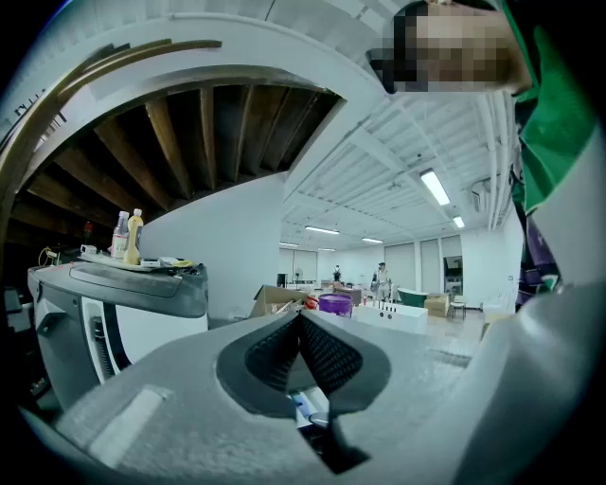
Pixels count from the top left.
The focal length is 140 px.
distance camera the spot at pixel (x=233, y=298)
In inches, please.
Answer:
About 59.8 in.
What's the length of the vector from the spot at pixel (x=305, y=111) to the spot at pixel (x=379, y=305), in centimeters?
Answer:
Somewhere around 394.9 cm.
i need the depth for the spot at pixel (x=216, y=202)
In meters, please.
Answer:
1.496 m.
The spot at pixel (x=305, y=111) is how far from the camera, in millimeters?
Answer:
The camera is 968 mm from the spot at pixel (x=305, y=111).
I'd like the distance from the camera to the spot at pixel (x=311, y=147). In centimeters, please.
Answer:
It's 136.4 cm away.
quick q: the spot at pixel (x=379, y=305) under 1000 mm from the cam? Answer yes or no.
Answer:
no
